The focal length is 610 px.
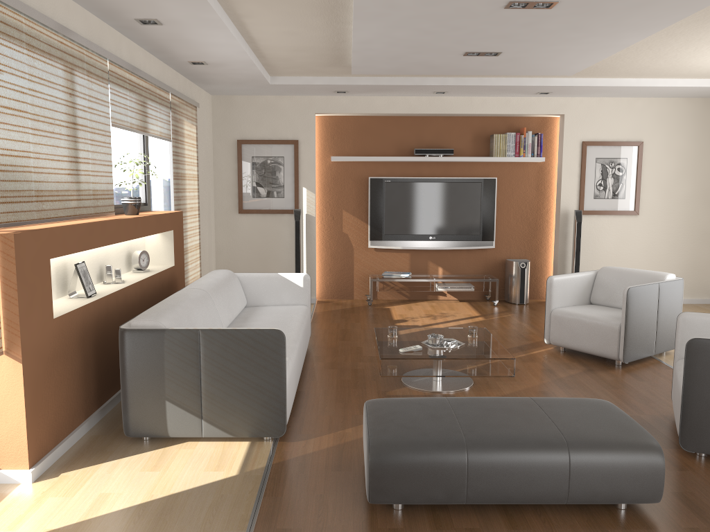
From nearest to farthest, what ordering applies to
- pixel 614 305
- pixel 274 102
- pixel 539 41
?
pixel 539 41, pixel 614 305, pixel 274 102

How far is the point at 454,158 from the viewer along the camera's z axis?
7.50 meters

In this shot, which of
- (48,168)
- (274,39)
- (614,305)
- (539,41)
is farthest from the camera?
(614,305)

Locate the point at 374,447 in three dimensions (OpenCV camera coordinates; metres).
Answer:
(0.08, 0.78, 2.64)

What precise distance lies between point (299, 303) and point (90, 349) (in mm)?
2130

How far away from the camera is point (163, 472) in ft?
10.1

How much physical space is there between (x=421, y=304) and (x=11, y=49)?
5456mm

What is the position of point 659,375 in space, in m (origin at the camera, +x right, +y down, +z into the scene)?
(2.33, 0.84, 4.70)

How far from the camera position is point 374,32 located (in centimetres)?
437

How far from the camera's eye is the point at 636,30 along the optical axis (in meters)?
4.28

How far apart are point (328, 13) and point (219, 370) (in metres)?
2.50

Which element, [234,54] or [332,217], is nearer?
[234,54]

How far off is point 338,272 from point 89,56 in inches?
177

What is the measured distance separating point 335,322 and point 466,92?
303 centimetres

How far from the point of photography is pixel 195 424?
3.36 meters

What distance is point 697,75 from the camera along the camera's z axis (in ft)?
21.0

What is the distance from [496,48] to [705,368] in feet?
9.44

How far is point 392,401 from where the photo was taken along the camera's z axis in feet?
10.2

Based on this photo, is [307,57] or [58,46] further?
[307,57]

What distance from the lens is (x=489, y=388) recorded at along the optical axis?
4390 mm

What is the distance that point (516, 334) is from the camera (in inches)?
236

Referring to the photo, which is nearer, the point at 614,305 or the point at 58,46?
the point at 58,46

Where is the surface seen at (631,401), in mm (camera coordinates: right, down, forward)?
(1854, 909, 4125)
